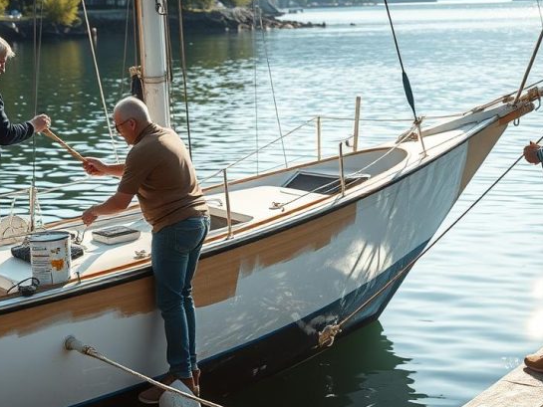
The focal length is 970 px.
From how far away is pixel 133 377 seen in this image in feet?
21.9

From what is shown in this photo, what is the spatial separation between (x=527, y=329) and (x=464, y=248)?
9.37 ft

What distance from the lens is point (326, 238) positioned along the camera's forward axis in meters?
7.57

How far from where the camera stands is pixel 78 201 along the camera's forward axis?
15.9 m

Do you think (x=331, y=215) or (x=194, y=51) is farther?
(x=194, y=51)

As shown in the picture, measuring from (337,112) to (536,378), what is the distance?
21647 mm

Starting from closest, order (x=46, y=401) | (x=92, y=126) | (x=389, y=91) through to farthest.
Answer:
(x=46, y=401)
(x=92, y=126)
(x=389, y=91)

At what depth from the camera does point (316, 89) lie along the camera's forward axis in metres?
35.5

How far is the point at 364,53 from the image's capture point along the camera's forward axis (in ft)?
195

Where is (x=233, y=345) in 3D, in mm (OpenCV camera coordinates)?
(-284, 1063, 7294)

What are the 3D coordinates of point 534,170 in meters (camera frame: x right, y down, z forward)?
(4.48, -0.56, 16.81)

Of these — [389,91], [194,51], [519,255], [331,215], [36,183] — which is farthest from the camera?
[194,51]

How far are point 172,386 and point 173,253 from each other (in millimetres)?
930

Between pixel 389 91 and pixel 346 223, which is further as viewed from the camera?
pixel 389 91

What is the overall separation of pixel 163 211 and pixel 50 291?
87 centimetres

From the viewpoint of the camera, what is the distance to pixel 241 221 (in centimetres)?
778

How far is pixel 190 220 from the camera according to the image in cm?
620

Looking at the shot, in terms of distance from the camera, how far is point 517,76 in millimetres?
37992

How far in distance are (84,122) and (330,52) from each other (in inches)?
1450

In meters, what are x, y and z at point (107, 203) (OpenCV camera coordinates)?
(-1.04, 0.00, 6.12)

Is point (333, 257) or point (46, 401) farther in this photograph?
point (333, 257)

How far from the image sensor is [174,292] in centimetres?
632

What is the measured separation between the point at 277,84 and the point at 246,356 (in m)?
31.4
